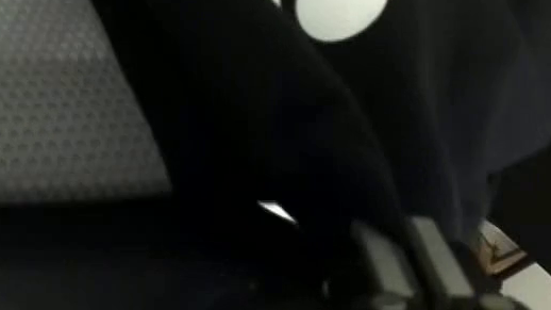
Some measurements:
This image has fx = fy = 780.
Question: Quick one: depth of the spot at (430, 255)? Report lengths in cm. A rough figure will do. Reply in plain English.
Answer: The estimated depth of the spot at (430, 255) from the camera is 15 cm.

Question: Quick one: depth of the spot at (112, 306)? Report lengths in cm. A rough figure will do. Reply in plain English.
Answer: The estimated depth of the spot at (112, 306) from the camera is 18 cm.

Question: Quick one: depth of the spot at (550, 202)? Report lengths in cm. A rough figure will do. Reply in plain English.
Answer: The estimated depth of the spot at (550, 202) from the camera is 142 cm.

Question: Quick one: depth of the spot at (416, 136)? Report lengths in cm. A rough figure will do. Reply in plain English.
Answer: The estimated depth of the spot at (416, 136) from the camera is 20 cm.

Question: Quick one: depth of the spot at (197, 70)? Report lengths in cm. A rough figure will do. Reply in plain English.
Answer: The estimated depth of the spot at (197, 70) from the camera is 19 cm.

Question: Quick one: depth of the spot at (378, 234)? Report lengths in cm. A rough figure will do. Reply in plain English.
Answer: The estimated depth of the spot at (378, 234) from the camera is 16 cm.

